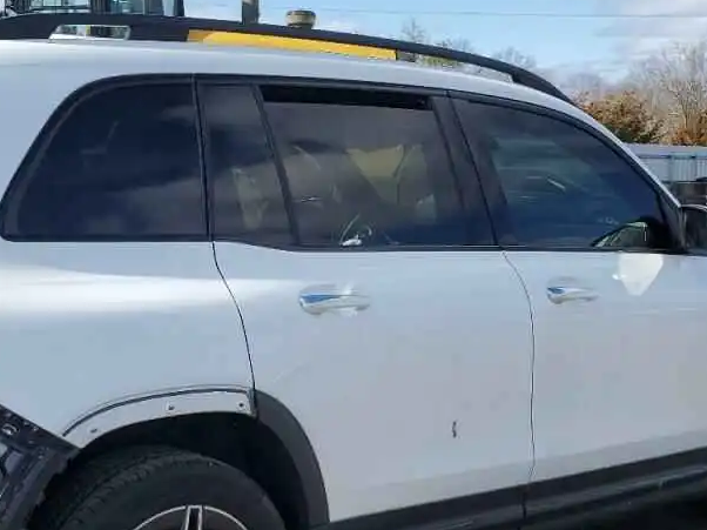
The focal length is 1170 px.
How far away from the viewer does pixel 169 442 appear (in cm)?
312

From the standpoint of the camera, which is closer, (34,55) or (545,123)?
(34,55)

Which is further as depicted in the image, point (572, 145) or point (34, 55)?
point (572, 145)

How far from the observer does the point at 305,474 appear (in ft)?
10.8

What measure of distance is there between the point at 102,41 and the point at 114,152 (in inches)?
14.6

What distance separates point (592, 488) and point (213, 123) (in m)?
1.94

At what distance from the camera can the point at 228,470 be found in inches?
121

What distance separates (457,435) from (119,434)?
1.20m

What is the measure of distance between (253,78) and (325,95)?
0.28 meters

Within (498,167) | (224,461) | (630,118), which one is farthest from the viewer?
(630,118)

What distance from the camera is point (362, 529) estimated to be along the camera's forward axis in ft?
11.4

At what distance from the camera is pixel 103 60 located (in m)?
3.16

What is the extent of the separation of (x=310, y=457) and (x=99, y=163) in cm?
100

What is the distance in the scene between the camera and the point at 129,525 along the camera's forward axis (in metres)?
2.86

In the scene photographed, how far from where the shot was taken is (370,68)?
385 cm

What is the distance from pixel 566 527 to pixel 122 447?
186cm

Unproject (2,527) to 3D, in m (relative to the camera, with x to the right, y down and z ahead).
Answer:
(-0.81, 0.61, 2.62)

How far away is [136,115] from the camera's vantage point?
3191mm

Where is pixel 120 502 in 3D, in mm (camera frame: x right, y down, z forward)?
(-577, 587, 2832)

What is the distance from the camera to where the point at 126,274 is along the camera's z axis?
9.82 ft

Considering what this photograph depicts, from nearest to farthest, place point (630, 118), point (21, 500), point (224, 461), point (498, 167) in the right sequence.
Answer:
point (21, 500) < point (224, 461) < point (498, 167) < point (630, 118)

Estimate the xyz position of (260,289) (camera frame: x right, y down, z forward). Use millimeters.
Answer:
(-257, 68, 3224)

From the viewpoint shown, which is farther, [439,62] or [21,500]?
[439,62]
